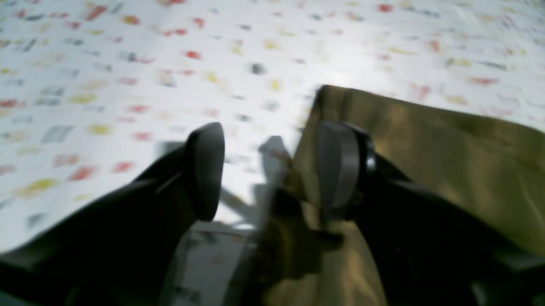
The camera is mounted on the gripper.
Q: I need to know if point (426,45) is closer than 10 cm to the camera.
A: no
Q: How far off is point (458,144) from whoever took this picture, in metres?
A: Estimated at 0.20 m.
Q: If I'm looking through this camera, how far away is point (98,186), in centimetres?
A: The depth is 16 cm.
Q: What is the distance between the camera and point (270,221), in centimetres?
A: Around 17 cm.
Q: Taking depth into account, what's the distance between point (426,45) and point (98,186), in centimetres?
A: It's about 31 cm.
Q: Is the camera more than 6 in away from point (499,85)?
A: yes
